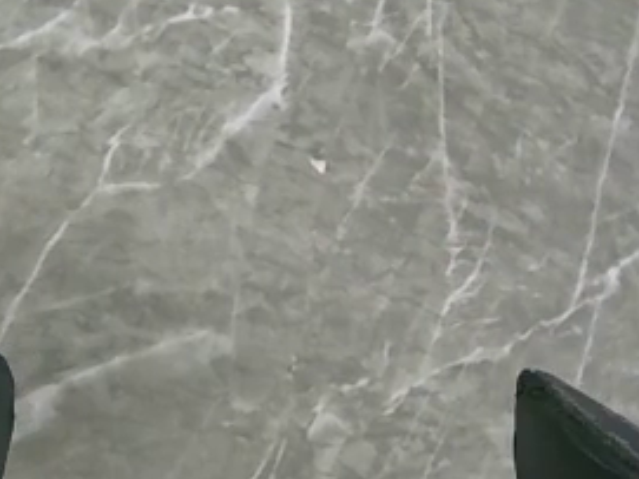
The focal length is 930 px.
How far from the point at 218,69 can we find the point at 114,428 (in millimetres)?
177

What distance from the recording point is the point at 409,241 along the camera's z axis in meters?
0.490

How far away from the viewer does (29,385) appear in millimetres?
350

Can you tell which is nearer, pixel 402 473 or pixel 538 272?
pixel 402 473

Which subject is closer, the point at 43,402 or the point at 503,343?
the point at 43,402

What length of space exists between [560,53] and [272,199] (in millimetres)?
269

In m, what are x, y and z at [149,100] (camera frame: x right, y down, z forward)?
(-0.076, -0.062, 0.414)

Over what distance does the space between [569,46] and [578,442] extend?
548 mm

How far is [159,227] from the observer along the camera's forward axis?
1.318 ft

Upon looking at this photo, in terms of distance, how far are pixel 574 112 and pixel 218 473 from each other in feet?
1.157

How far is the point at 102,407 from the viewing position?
1.199 feet

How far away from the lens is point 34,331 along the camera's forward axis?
0.356 meters

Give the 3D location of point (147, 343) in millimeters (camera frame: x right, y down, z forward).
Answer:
(-72, 44, 384)

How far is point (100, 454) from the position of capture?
360mm

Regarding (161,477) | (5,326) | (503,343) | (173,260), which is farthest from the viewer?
(503,343)

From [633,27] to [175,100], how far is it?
0.397m

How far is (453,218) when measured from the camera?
515 millimetres

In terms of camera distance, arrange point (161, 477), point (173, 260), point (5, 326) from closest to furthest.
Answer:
1. point (5, 326)
2. point (161, 477)
3. point (173, 260)

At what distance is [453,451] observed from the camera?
47.3cm

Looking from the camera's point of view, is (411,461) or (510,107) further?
(510,107)

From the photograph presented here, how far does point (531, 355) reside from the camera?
0.527 meters

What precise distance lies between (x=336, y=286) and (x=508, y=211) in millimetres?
143

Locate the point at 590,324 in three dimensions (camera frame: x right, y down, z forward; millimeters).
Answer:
(165, 52, 565)
